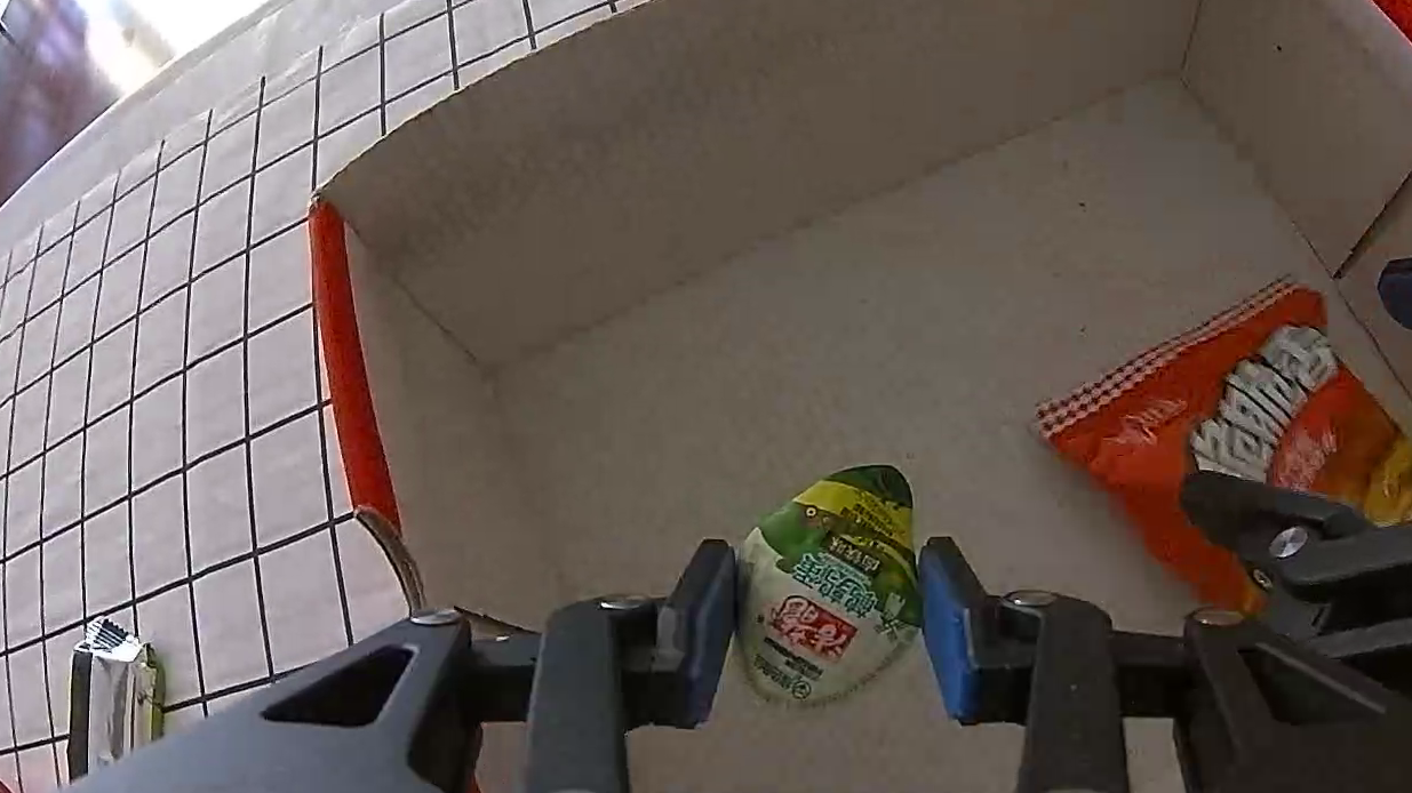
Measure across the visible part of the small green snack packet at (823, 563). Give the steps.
Actual size ≈ 3.8 cm
Opposite edges: (818, 480), (833, 701)
Size in pixels = √((833 - 818)² + (701 - 480)²) = 222 px
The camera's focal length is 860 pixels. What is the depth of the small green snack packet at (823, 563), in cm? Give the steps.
Depth = focal length · actual size / size in pixels = 860 · 3.8 / 222 = 14.7 cm
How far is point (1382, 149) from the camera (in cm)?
19.9
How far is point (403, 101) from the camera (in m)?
0.328
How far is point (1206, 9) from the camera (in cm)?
24.6
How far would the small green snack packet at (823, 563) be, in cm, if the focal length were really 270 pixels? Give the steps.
Depth = focal length · actual size / size in pixels = 270 · 3.8 / 222 = 4.6 cm
